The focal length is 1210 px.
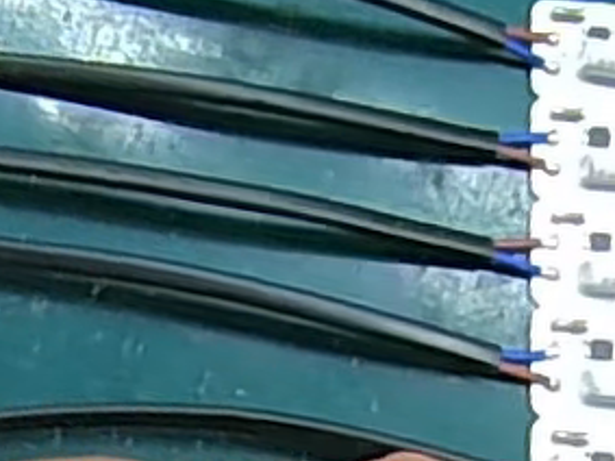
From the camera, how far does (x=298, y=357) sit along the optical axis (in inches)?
8.52

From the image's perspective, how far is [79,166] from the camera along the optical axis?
218mm

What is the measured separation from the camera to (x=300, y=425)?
0.700 ft

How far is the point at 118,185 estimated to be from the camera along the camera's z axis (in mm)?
219

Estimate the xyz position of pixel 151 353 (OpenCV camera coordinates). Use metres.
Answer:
(-0.028, 0.022, 0.213)

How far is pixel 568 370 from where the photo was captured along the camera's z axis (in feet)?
0.73

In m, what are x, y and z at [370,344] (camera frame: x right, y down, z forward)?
(0.011, 0.020, 0.219)

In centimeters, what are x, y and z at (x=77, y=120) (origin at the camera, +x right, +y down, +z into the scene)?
(-4.3, -2.0, 22.0)

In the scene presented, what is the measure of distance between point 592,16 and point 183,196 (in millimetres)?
85

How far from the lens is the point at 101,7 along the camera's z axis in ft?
0.74

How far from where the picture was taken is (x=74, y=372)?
21.0cm

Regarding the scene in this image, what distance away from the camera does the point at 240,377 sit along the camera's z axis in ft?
0.70

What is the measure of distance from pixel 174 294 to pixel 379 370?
3.9 centimetres

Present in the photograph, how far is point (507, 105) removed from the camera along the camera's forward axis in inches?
9.18
